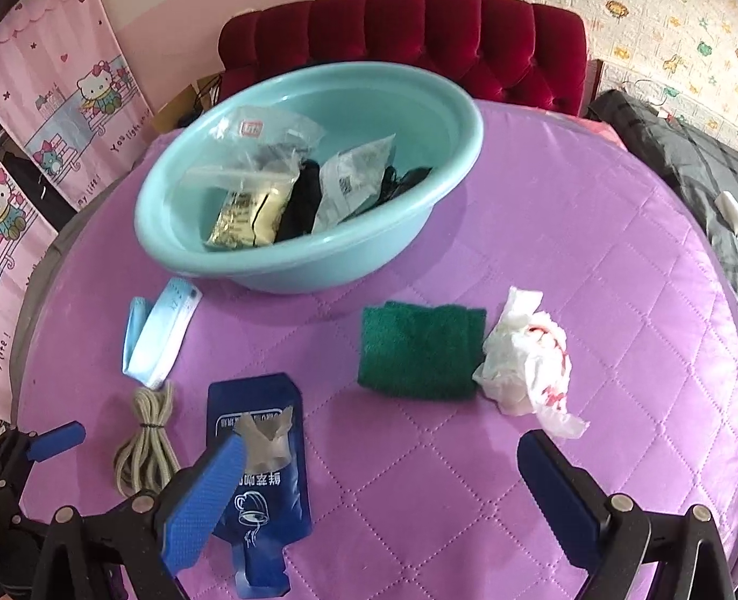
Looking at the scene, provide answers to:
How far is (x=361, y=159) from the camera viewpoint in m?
0.263

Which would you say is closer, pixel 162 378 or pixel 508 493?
pixel 508 493

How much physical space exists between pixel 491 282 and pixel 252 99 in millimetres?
298

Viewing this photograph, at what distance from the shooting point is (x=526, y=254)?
24.0 centimetres

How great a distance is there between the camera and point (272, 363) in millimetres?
229

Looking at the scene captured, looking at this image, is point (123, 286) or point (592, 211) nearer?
point (592, 211)

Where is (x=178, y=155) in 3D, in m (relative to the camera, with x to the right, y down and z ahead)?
(-0.177, -0.139, 0.250)

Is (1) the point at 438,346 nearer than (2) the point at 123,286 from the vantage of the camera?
Yes

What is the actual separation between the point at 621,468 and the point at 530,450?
131 mm

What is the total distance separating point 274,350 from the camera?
9.22 inches

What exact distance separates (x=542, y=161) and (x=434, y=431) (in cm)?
29.7

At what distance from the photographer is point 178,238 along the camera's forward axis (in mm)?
214

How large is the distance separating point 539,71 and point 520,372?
111.0 cm

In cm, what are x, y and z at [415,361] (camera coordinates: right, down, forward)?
(2.9, 3.8, 20.2)

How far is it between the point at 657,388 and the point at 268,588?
302 millimetres

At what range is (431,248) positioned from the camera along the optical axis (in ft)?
0.851

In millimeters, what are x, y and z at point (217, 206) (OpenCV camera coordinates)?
(-151, -97, 298)

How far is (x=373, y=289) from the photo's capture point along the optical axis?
24.8 centimetres

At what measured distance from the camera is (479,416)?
185mm

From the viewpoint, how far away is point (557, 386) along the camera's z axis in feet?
0.472

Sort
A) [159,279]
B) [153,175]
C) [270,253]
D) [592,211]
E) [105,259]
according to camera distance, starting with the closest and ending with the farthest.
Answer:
[270,253]
[153,175]
[592,211]
[159,279]
[105,259]

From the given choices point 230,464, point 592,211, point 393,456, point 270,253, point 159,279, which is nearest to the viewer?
point 230,464

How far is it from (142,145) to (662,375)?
1815mm
